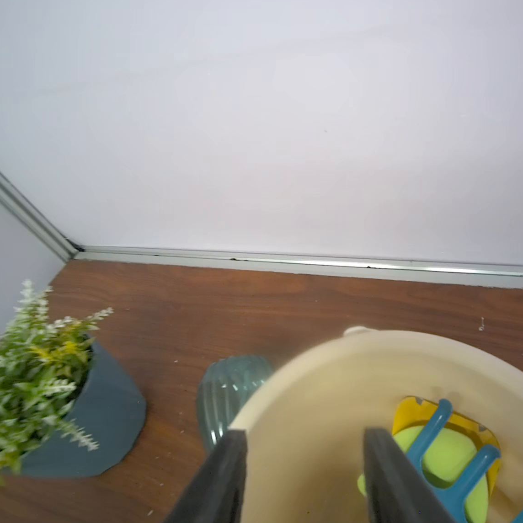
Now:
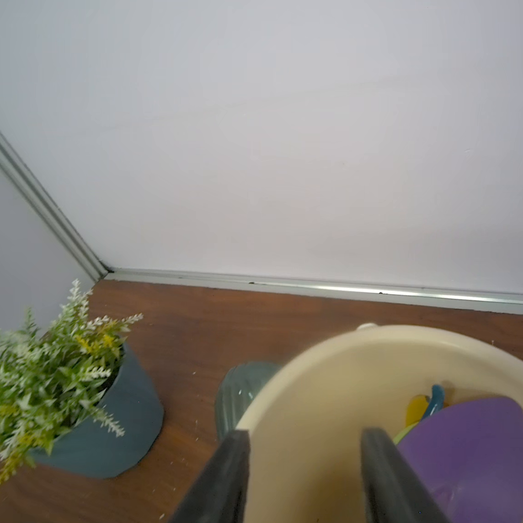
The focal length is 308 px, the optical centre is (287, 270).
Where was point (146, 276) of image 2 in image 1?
[119, 256]
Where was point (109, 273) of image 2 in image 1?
[79, 252]
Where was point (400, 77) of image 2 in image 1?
[392, 26]
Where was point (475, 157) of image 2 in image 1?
[474, 122]
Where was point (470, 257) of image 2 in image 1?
[463, 231]
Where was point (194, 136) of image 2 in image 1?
[154, 101]
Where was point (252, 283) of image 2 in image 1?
[233, 259]
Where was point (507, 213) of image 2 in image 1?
[504, 185]
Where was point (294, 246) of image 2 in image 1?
[275, 222]
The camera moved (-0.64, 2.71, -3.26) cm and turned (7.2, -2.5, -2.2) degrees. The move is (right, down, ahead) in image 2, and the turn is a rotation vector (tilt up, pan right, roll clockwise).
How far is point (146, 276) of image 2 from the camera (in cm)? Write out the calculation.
In image 1: (119, 256)
Lens distortion: small
Corrected for the turn = (119, 256) rotated by (-7.2, 2.5, 2.2) degrees = (136, 289)
Shift in y = 289 − 276 = 13 px
Pixels from centre = 289 − 270 = 19 px
Depth = (focal length × move down − pixels from centre × move ahead) / shift = (308 × 2.71 − 19 × (-3.26)) / 13 = (834.68 − (-61.94)) / 13 = 896.62 / 13 = 69.0 cm
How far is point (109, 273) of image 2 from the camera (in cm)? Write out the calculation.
In image 1: (79, 252)
Lens distortion: small
Corrected for the turn = (79, 252) rotated by (-7.2, 2.5, 2.2) degrees = (98, 283)
Shift in x = 98 − 109 = -11 px
Pixels from centre = 98 − 287 = -189 px
Depth = (focal length × move right − pixels from centre × move ahead) / shift = (308 × (-0.64) − (-189) × (-3.26)) / (-11) = (-197.12 − 616.14) / (-11) = -813.26 / (-11) = 73.9 cm
